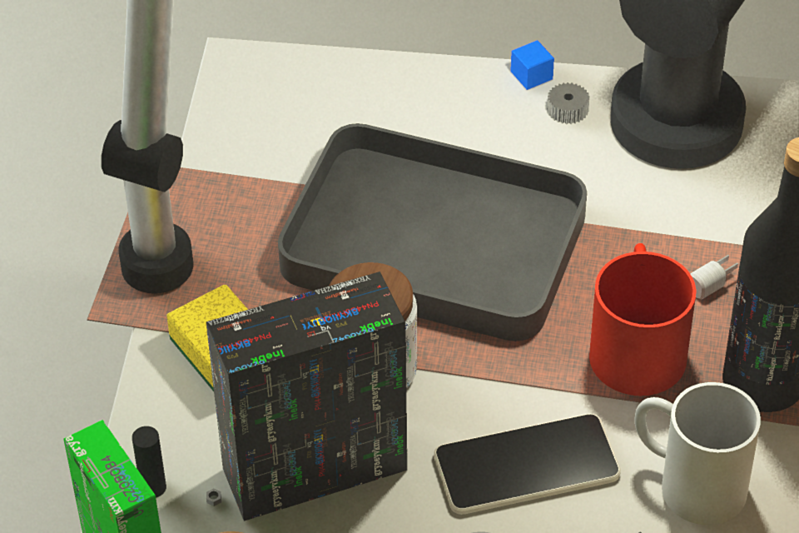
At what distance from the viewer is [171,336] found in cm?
208.6

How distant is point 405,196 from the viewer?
87.00 inches

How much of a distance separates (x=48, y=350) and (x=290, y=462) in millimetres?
1244

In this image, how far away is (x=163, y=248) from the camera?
6.910 feet

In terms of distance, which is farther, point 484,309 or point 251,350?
point 484,309

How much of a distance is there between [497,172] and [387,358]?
0.403 m

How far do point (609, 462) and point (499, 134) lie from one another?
0.431m

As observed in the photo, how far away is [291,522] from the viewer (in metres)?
1.956

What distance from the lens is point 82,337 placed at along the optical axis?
3.114m

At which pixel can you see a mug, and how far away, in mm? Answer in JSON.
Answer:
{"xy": [642, 301], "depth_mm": 2079}

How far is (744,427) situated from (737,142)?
41.7 centimetres

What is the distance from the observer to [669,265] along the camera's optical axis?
202.9 cm

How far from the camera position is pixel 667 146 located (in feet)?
7.266

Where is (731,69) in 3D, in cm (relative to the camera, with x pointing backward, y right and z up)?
(-346.2, 51.6, 30.6)

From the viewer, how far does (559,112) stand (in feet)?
7.463

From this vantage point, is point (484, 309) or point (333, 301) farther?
point (484, 309)

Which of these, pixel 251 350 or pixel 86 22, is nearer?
pixel 251 350

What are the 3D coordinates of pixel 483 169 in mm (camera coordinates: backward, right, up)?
(-2218, 83, 97)
